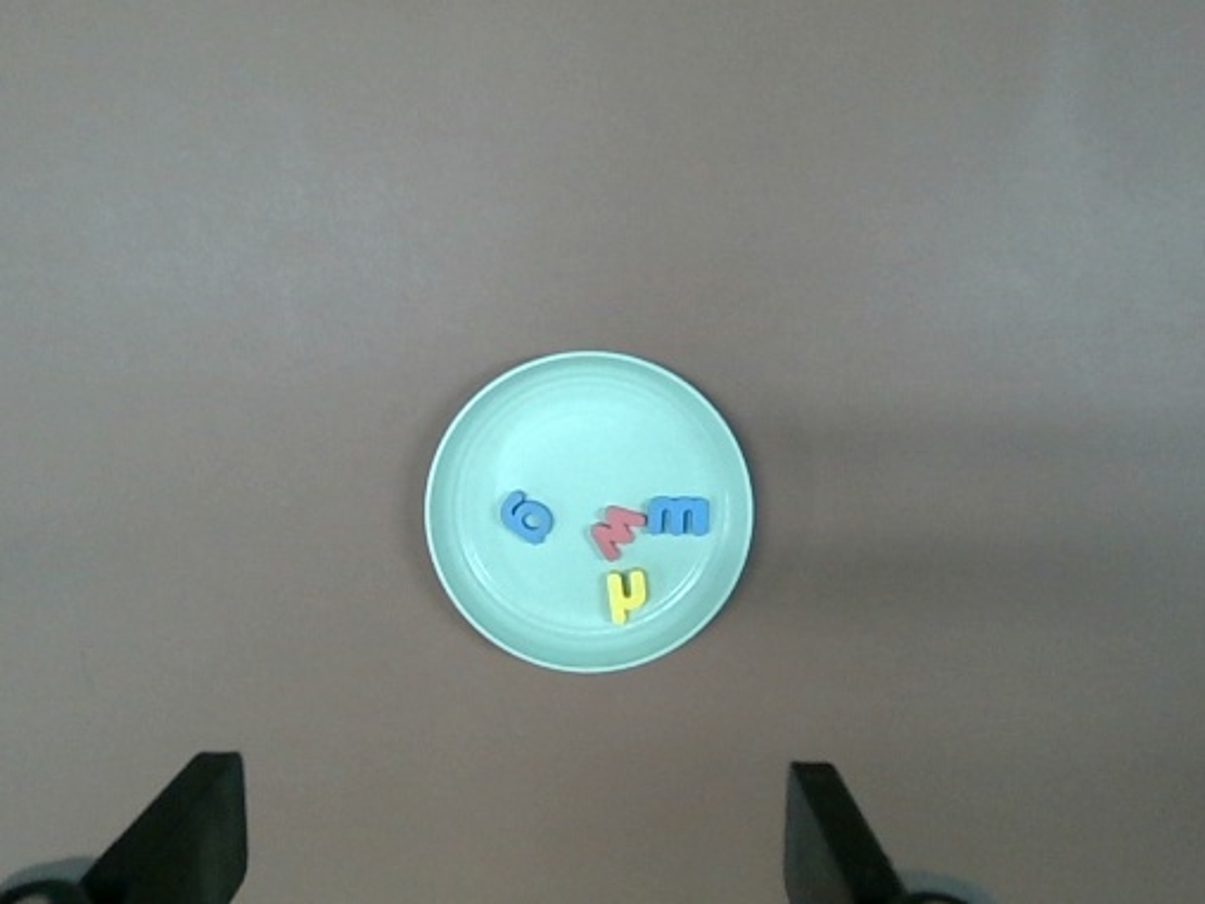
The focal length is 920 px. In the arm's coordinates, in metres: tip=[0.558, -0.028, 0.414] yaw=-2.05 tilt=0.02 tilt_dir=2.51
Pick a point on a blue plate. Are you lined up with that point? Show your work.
Blue plate: pixel (587, 485)
Where the gripper would land: (563, 483)
Error right in the picture ≈ 0.014 m
Error up in the picture ≈ -0.002 m
Picture right, in the arm's axes = (cos(yaw), sin(yaw)) = (cos(-2.05), sin(-2.05)) = (-0.461, -0.887)
Picture up, in the arm's axes = (-sin(yaw), cos(yaw)) = (0.887, -0.461)
Move = error right · picture right + error up · picture up = 0.014 · (-0.461, -0.887) + (-0.002) · (0.887, -0.461) = (-0.008, -0.011) m
Goal = tip + move = (0.558, -0.028) + (-0.008, -0.011) = (0.550, -0.039) m
Distance to move = √((-0.008)² + (-0.011)²) = 0.014 m
Lined up (within 0.02 m)? 0.014 < 0.02, so yes
